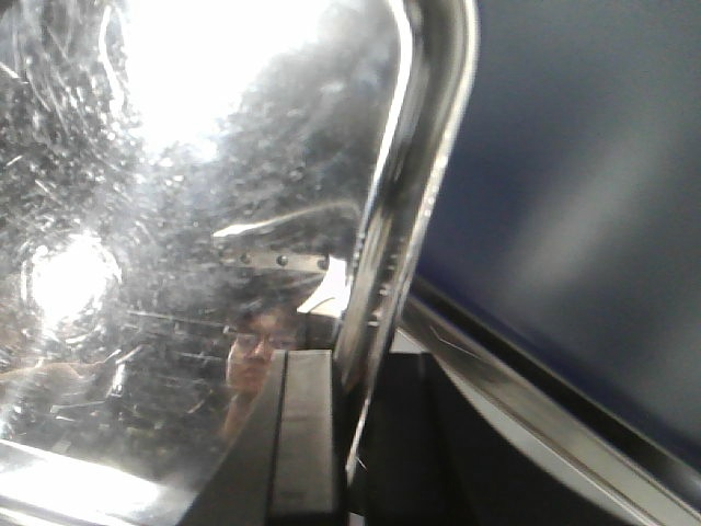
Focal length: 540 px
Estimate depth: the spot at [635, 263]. Approx. 25.6 cm
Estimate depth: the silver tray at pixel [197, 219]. Approx. 13.6 cm
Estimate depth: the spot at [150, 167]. Approx. 13.4 cm
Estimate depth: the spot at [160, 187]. Approx. 13.5 cm
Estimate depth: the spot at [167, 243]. Approx. 13.8 cm
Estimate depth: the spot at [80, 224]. Approx. 13.9 cm
